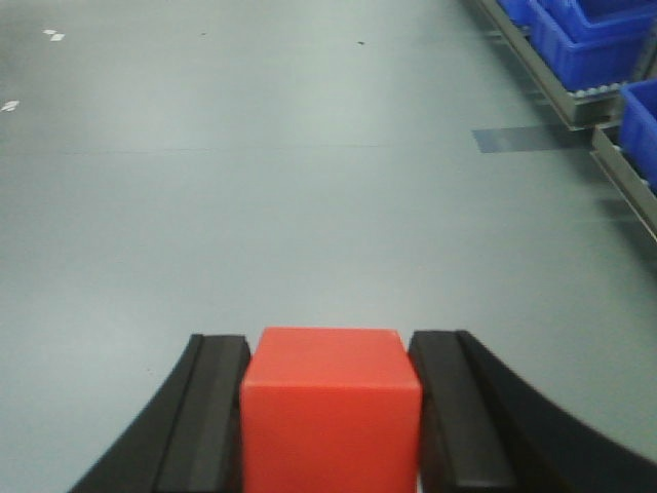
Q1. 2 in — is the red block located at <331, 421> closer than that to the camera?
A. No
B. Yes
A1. A

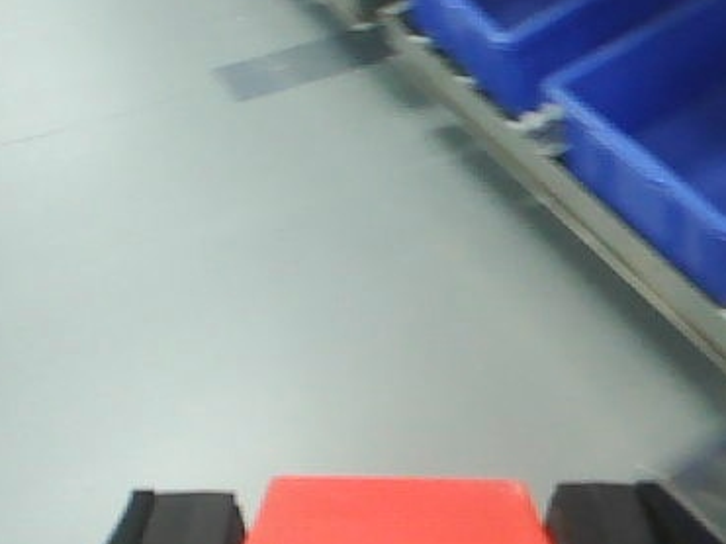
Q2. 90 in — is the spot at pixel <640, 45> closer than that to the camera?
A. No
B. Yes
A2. B

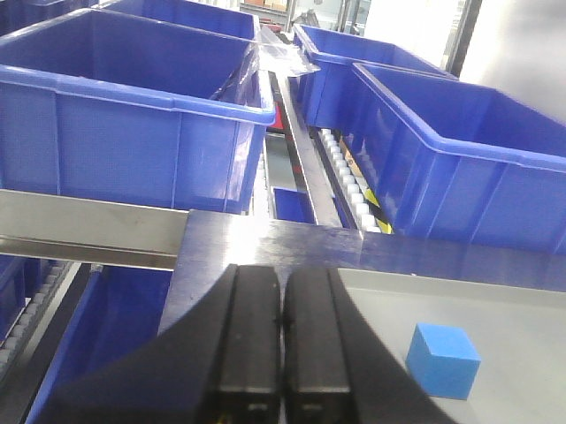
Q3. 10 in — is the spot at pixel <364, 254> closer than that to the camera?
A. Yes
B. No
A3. B

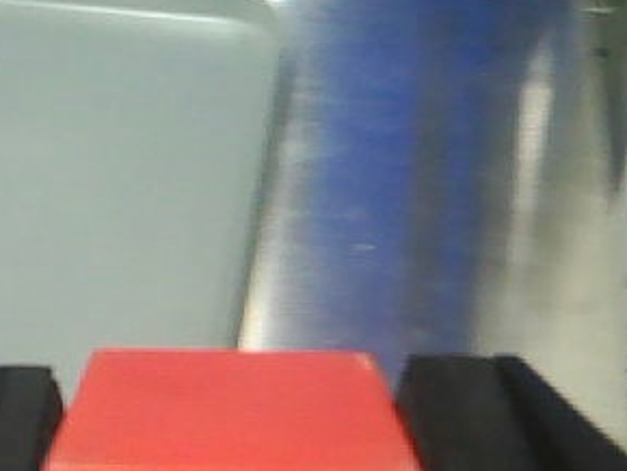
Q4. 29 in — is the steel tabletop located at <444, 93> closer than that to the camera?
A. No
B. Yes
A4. B

